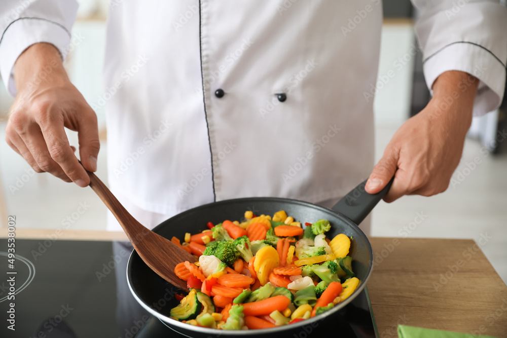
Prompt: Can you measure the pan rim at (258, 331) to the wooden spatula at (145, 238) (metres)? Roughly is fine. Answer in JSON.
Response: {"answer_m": 0.21}

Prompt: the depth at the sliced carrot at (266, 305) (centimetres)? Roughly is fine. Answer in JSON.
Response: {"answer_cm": 57}

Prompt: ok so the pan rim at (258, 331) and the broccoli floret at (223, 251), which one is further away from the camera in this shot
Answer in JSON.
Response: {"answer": "broccoli floret"}

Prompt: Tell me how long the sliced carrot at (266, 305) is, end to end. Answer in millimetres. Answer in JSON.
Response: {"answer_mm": 49}

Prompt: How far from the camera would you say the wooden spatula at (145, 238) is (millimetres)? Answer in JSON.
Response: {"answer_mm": 664}

